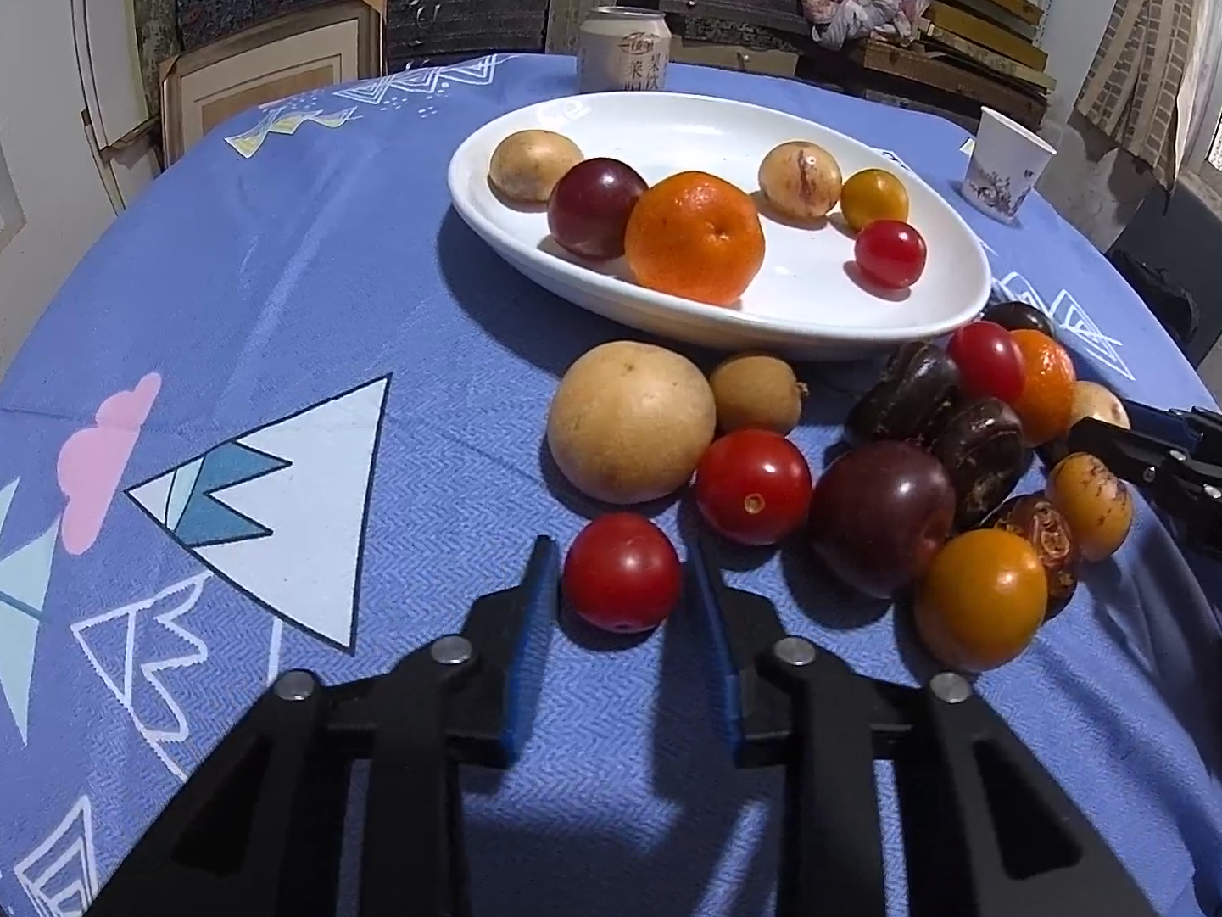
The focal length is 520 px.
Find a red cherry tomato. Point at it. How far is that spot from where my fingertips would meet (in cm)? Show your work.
Where the fingertips would meet: at (618, 560), depth ≈ 13.1 cm
Red cherry tomato: at (622, 573), depth ≈ 10.5 cm
Forward = object depth − fingertip depth = 10.5 − 13.1 = -2.6 cm
Right of the fingertips ≈ 0.1 cm
Down from the fingertips ≈ -0.4 cm
Total distance = √(forward² + right² + down²) = √((-2.6)² + 0.1² + (-0.4)²) = 2.6 cm
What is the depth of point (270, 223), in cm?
22.7
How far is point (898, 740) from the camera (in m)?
0.06
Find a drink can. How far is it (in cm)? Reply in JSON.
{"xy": [624, 49], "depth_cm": 27.7}
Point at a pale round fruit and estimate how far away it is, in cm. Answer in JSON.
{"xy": [631, 433], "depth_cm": 12.5}
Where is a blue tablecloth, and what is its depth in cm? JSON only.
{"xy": [289, 291], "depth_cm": 19.1}
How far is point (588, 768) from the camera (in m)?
0.10
